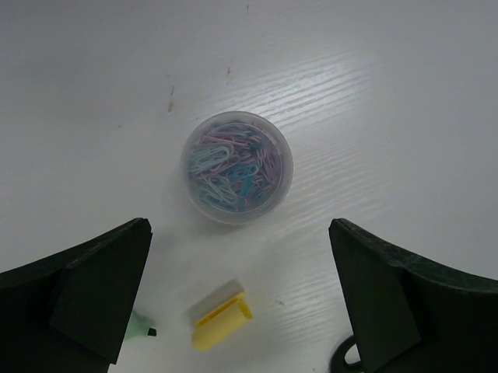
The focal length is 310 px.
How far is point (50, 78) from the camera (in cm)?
19.6
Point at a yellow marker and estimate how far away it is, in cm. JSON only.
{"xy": [220, 322], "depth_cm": 19.0}
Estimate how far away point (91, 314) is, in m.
0.097
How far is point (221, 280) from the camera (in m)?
0.207
